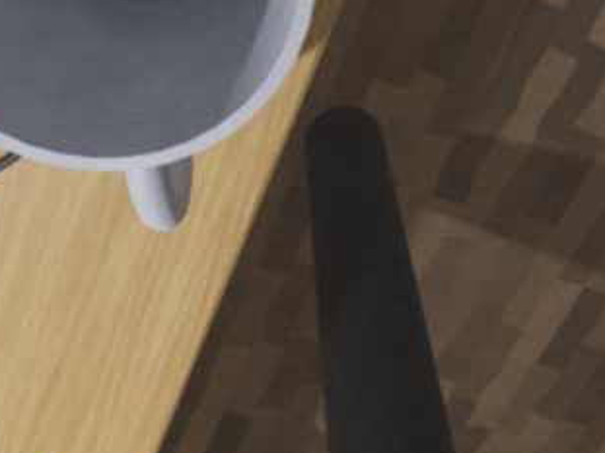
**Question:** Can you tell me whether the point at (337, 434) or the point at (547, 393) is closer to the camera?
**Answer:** the point at (337, 434)

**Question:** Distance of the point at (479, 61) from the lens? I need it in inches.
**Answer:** 39.5 inches

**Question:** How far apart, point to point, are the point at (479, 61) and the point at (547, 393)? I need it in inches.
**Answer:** 20.0 inches

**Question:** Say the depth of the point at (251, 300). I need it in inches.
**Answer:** 46.5 inches

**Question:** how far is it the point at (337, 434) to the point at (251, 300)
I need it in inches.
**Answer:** 20.6 inches

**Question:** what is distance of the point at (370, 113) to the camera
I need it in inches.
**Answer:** 40.8 inches

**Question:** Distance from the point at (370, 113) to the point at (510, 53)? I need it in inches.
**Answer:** 6.4 inches

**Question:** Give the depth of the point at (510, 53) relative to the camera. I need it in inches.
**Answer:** 39.4 inches

